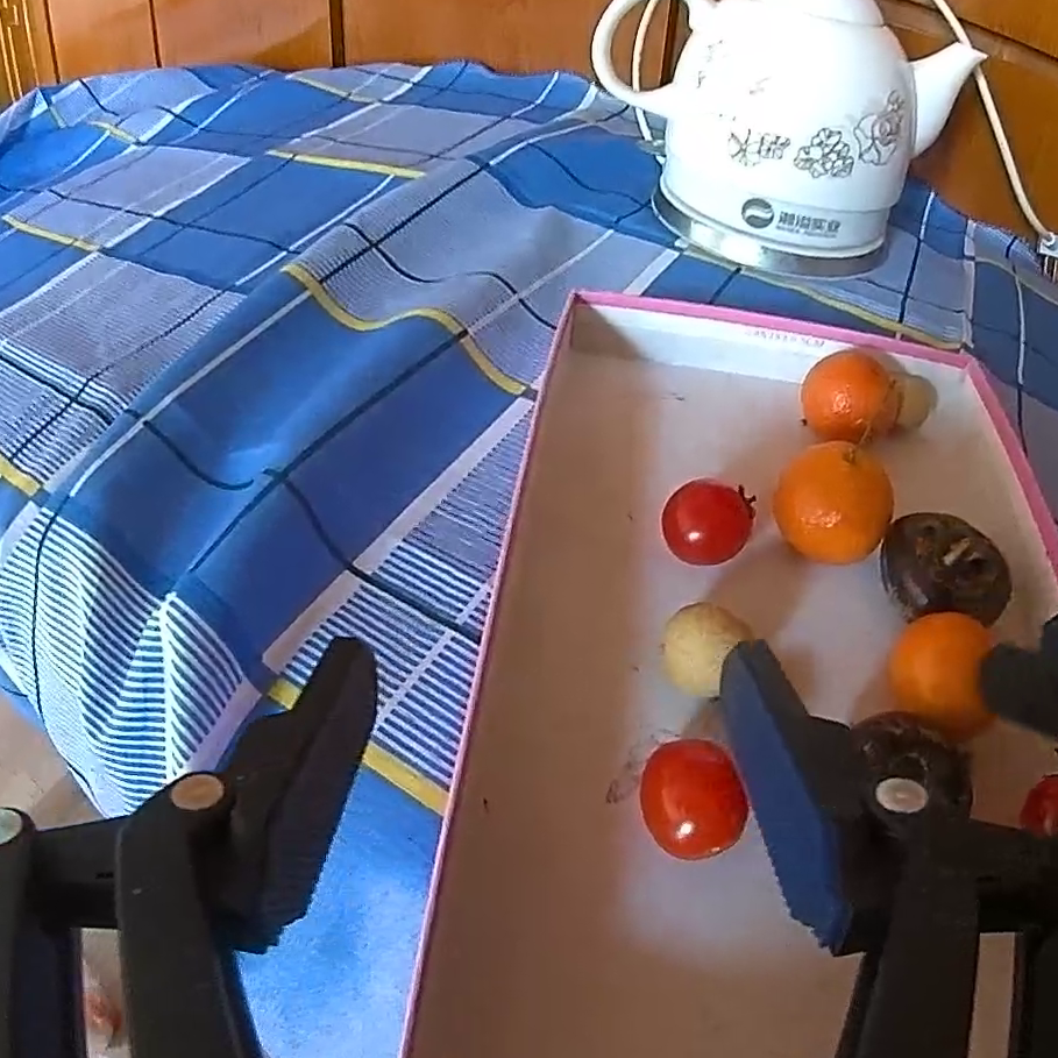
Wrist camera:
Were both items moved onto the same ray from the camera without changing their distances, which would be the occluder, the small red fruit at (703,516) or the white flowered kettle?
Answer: the small red fruit
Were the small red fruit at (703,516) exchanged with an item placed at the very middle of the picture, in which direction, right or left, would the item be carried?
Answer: right
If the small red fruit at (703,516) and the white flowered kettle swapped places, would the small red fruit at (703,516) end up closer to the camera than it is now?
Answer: no
